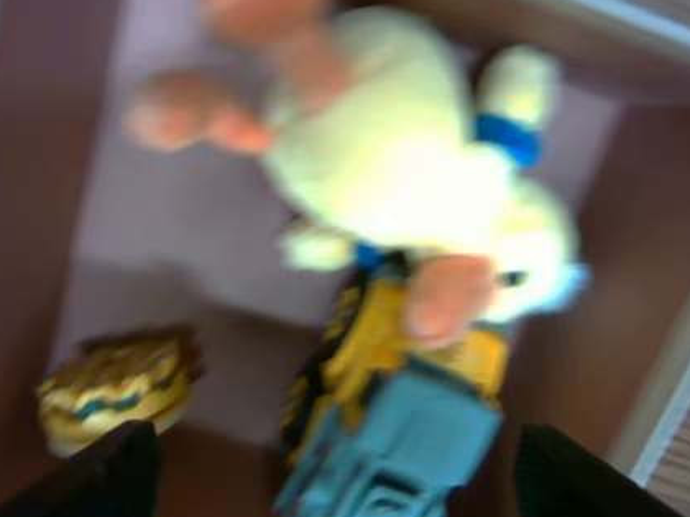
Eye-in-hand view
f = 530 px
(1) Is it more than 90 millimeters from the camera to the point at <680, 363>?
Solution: yes
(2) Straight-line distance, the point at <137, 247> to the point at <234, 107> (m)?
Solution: 0.086 meters
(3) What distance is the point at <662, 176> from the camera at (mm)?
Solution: 167 millimeters
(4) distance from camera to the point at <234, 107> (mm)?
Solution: 154 millimeters
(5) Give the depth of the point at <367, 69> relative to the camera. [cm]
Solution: 14.1 centimeters
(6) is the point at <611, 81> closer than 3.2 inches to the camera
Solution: no
